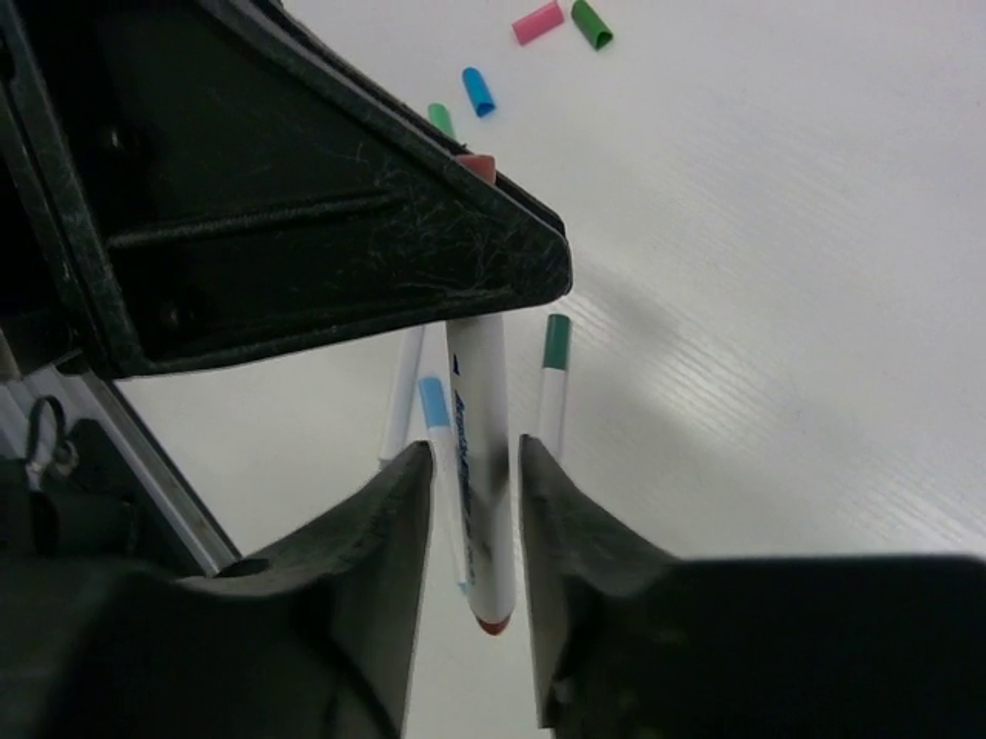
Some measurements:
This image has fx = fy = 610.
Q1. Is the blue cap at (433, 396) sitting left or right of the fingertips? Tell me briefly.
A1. My answer: left.

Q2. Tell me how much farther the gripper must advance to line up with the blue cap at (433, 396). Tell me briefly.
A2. About 0.135 meters.

